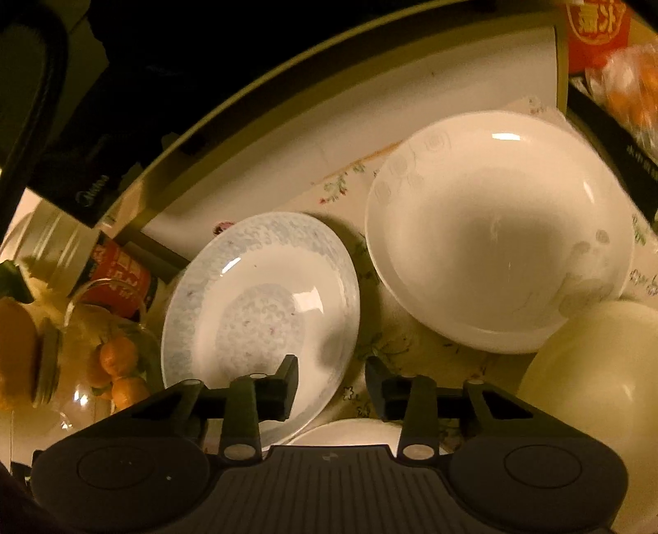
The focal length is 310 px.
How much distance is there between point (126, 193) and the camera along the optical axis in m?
0.20

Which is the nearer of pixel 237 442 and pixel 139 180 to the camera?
pixel 237 442

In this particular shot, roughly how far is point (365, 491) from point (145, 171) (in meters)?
0.24

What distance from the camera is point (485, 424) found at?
61 mm

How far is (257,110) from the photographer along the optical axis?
7.17 inches

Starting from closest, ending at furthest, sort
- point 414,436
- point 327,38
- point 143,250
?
point 414,436
point 327,38
point 143,250

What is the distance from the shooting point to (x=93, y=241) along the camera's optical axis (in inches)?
8.61

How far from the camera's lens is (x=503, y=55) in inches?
7.79

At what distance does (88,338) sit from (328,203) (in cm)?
25.6

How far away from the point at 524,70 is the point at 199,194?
0.38m

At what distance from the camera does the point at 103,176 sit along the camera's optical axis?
0.580 feet

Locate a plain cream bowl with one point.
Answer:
(596, 390)

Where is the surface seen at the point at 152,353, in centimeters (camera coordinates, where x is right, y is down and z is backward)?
(-17.0, 6.1, -25.0)

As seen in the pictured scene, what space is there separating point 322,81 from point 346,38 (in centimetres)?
3.8

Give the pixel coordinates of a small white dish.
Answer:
(354,431)

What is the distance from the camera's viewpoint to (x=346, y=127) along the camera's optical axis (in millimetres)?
257

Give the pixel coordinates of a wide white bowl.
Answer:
(498, 230)

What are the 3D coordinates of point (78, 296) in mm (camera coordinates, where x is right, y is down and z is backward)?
(-227, 7, -203)

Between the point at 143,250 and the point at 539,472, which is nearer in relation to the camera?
the point at 539,472

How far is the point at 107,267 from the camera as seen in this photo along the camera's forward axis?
23.4 cm
